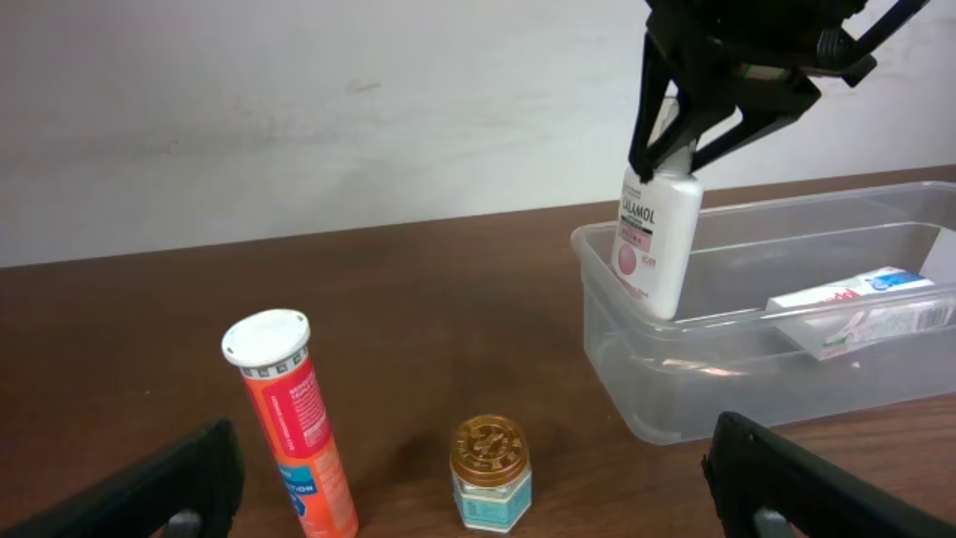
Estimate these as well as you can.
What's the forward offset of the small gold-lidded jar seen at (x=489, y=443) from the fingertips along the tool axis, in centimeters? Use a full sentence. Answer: Looking down the gripper's axis, the fingertips are behind the small gold-lidded jar seen at (x=489, y=443) by 11.2 centimeters.
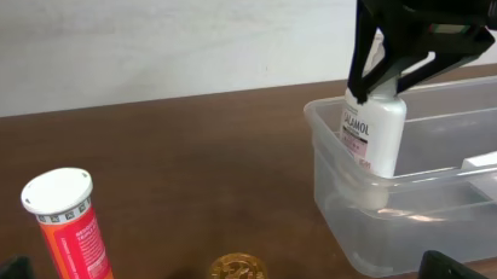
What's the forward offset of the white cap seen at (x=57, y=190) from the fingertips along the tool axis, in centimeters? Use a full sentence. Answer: Looking down the gripper's axis, the fingertips are behind the white cap seen at (x=57, y=190) by 9.4 centimeters.
